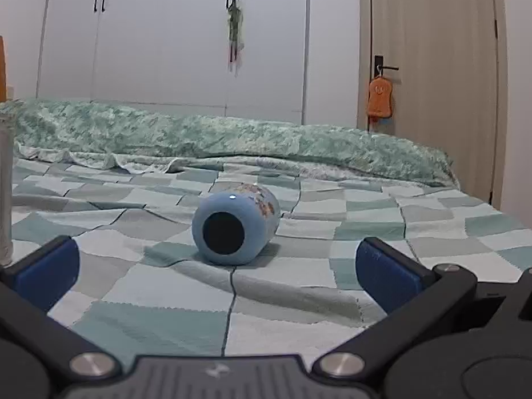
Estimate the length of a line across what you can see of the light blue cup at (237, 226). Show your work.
Physical size ≈ 7.9 cm
Opposite edges: (226, 191), (249, 261)
Apparent size = √((249 − 226)² + (261 − 191)²) = 74 px
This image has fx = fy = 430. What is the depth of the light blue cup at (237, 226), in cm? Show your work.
Distance from the camera = focal length × physical size ÷ apparent size = 430 × 7.9 ÷ 74 = 45.9 cm
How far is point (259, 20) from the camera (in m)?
2.411
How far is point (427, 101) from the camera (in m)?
2.223
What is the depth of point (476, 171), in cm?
215.9
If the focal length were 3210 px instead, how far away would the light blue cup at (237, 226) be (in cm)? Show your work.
Distance from the camera = focal length × physical size ÷ apparent size = 3210 × 7.9 ÷ 74 = 342.7 cm
